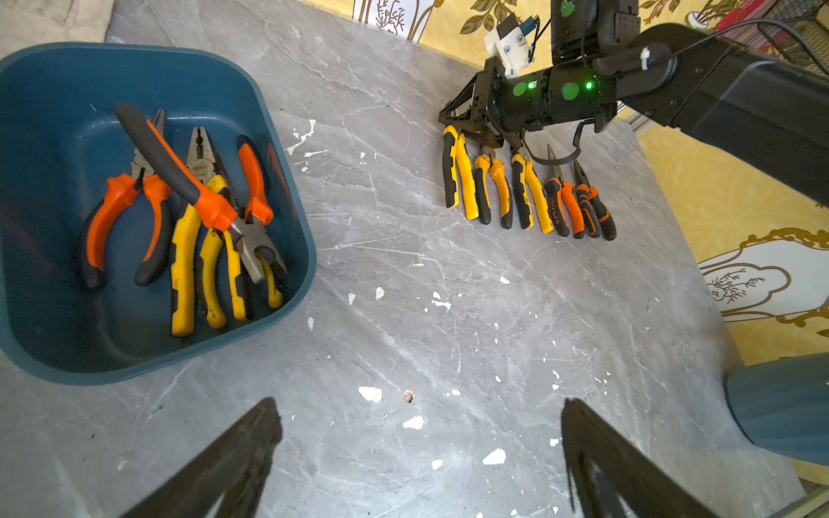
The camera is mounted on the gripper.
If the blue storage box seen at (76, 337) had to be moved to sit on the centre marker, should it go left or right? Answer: right
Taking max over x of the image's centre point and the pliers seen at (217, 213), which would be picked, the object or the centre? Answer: the centre
